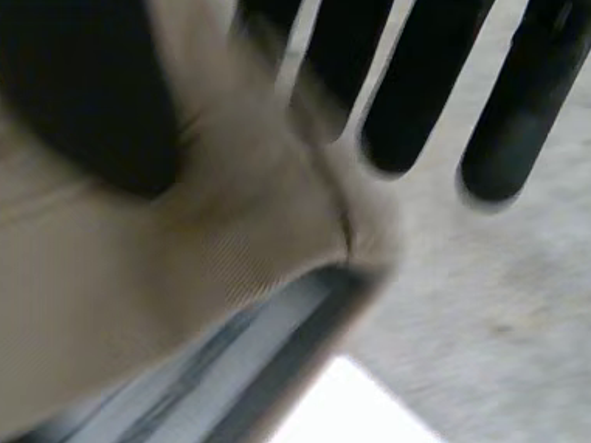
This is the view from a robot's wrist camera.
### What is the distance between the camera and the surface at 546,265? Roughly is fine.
49 centimetres

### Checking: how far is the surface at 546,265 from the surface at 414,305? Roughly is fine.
11 centimetres

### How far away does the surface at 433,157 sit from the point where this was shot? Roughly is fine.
49 centimetres

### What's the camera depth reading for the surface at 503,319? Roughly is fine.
50 centimetres

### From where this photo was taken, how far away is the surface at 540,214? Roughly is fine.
48 centimetres

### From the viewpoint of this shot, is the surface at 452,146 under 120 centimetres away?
Yep

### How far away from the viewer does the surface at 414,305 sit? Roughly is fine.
52 centimetres

